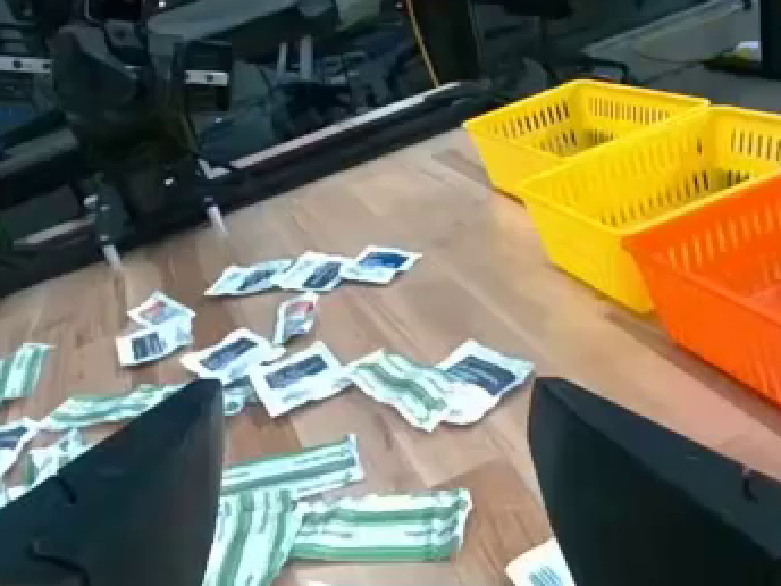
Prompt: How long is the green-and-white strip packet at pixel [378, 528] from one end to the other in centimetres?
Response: 7.2

